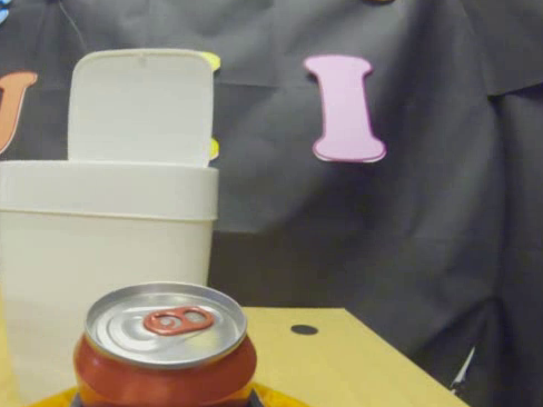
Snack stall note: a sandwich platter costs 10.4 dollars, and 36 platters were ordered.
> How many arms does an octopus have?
An octopus has eight arms.
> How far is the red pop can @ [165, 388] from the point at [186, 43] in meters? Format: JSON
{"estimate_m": 0.880}
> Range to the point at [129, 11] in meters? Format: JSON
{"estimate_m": 0.774}
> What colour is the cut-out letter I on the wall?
The letter I is pinkish purple.
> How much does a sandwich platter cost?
A sandwich platter costs 10.4 dollars.
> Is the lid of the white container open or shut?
open
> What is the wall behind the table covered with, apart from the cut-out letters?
dark sheeting
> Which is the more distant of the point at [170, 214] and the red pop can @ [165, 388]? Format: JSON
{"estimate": "point at [170, 214]"}
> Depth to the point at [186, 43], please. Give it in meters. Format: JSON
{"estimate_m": 0.782}
